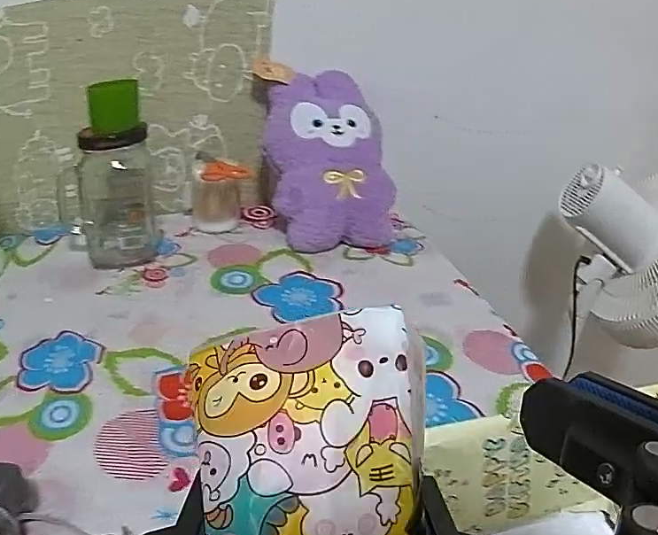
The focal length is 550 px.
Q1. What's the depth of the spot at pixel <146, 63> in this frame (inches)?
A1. 22.9 in

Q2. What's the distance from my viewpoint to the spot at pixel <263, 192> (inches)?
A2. 27.4 in

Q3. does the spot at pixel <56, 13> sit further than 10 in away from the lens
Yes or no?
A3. yes

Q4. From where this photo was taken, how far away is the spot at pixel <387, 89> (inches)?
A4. 26.8 in

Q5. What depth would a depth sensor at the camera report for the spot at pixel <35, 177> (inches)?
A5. 23.4 in

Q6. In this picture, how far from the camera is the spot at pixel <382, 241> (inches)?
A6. 23.5 in

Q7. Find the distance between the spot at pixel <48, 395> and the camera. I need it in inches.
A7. 14.0 in

